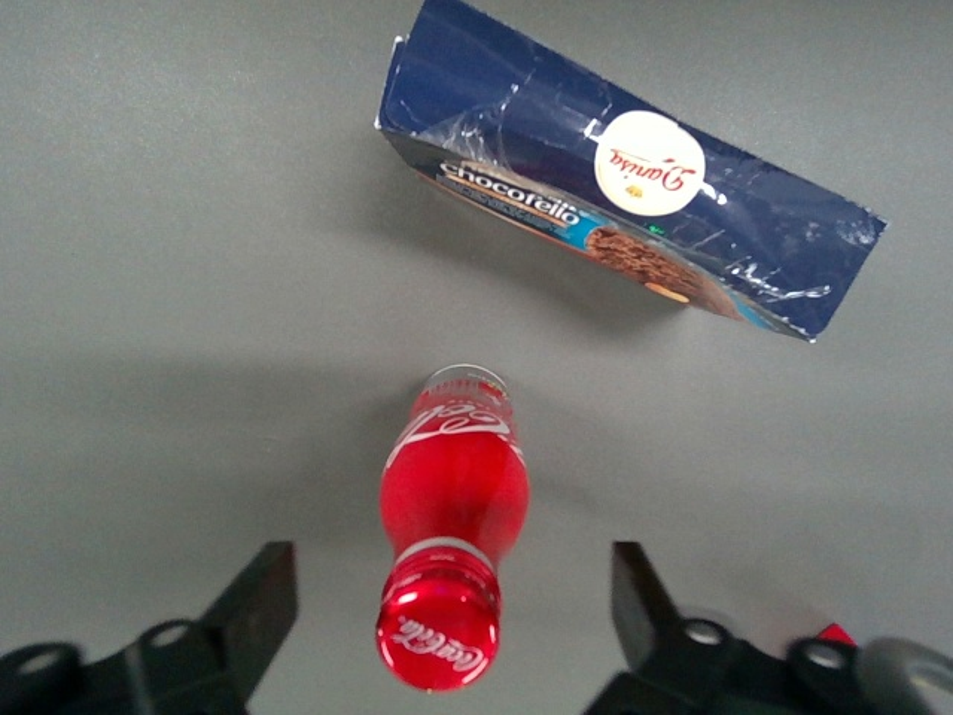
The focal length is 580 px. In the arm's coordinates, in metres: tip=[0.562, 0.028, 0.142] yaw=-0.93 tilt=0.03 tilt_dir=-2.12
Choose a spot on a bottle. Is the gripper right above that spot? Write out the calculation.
Bottle: at (454, 484)
Spot straight below the gripper: (447, 555)
Error right in the picture: about 0.001 m
Error up in the picture: about 0.012 m
Picture right, in the arm's axes = (cos(yaw), sin(yaw)) = (cos(-0.93), sin(-0.93)) = (0.598, -0.802)
Picture up, in the arm's axes = (-sin(yaw), cos(yaw)) = (0.802, 0.598)
Move = error right * picture right + error up * picture up = 0.001 * (0.598, -0.802) + 0.012 * (0.802, 0.598) = (0.010, 0.006) m
New position = tip + move = (0.562, 0.028) + (0.010, 0.006) = (0.572, 0.034) m
Length of the move = sqrt(0.010^2 + 0.006^2) = 0.012 m
Lined up (within 0.02 m)? 0.012 < 0.02, so yes
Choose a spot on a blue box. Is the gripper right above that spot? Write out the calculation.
Blue box: at (498, 118)
Spot straight below the gripper: (447, 555)
Error right in the picture: about 0.017 m
Error up in the picture: about 0.118 m
Picture right, in the arm's axes = (cos(yaw), sin(yaw)) = (cos(-0.93), sin(-0.93)) = (0.598, -0.802)
Picture up, in the arm's axes = (-sin(yaw), cos(yaw)) = (0.802, 0.598)
Move = error right * picture right + error up * picture up = 0.017 * (0.598, -0.802) + 0.118 * (0.802, 0.598) = (0.105, 0.057) m
New position = tip + move = (0.562, 0.028) + (0.105, 0.057) = (0.667, 0.085) m
Length of the move = sqrt(0.105^2 + 0.057^2) = 0.119 m
Lined up (within 0.02 m)? 0.119 >= 0.02, so no
